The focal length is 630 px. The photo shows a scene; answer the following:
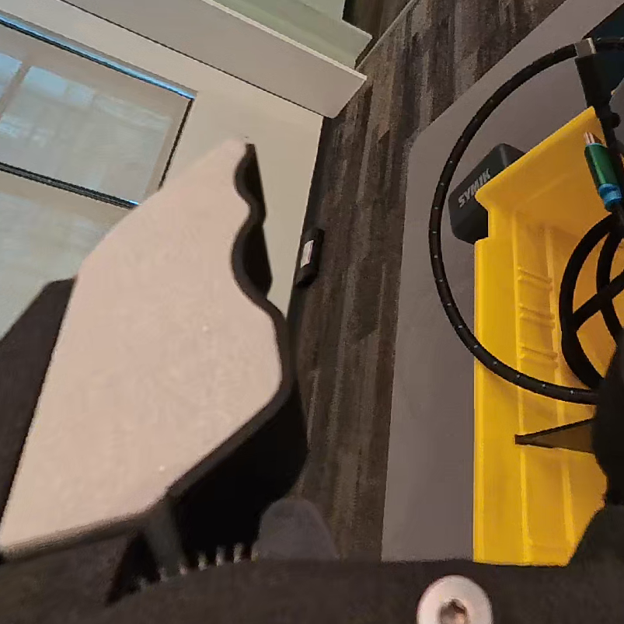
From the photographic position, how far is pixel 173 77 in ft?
10.88

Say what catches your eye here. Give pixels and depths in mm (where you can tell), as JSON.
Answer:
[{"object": "yellow bin", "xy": [533, 361]}, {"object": "thin green-tipped plug", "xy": [601, 172], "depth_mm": 259}]

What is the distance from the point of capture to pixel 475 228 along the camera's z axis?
45.0cm

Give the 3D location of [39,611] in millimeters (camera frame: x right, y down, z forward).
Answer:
(-21, 24, 66)

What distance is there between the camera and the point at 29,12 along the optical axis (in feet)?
10.16

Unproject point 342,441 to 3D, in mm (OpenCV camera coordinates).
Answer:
(139, 429, 2357)

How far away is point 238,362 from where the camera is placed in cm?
8.2

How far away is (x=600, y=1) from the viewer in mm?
447

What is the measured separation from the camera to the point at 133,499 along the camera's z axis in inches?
2.82

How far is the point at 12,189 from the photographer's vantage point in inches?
114.66

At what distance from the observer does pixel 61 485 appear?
74 millimetres
